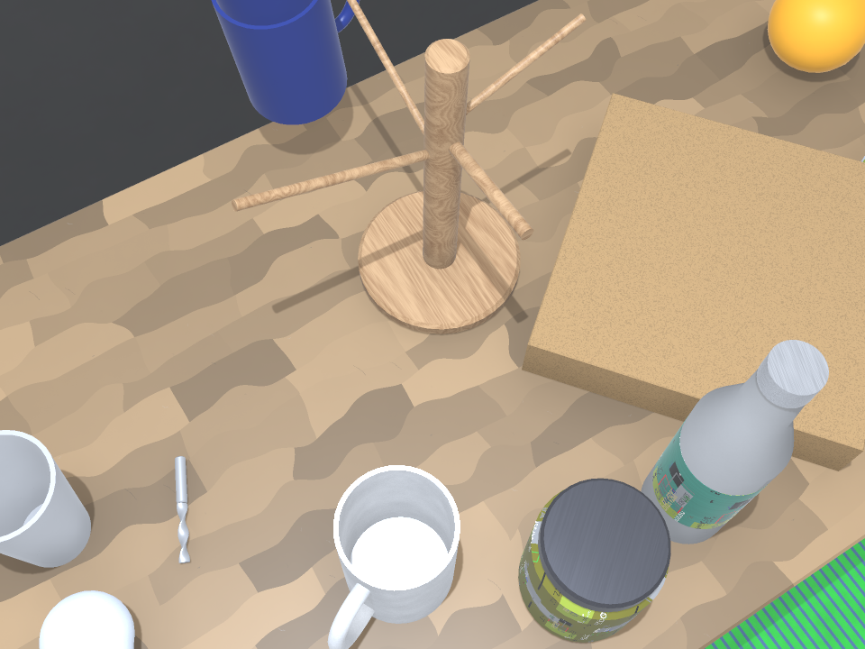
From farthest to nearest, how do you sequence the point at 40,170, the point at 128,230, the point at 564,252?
the point at 40,170 > the point at 128,230 > the point at 564,252

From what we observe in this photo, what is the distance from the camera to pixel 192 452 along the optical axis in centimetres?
69.6

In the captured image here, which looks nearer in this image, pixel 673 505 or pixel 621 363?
pixel 673 505

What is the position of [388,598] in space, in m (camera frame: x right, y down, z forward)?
(-0.026, 0.160, 0.570)

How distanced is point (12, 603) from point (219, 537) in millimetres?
140

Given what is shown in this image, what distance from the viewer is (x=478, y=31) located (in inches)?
34.56

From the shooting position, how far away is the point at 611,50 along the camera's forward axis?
0.870m

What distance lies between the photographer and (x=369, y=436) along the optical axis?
70.3cm

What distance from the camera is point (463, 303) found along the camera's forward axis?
2.419 ft

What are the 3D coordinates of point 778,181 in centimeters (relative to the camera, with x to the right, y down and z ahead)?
(26.8, -11.1, 75.4)

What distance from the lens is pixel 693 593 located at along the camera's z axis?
65.6cm

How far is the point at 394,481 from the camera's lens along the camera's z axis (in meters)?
0.601

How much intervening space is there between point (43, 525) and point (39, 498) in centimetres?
9.6

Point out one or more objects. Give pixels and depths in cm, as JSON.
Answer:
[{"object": "jar", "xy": [594, 560], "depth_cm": 55.7}]

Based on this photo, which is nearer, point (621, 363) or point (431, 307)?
point (621, 363)

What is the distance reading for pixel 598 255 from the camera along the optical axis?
0.721 metres

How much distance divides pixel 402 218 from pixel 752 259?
0.268m

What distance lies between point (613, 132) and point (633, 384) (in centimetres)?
21.2
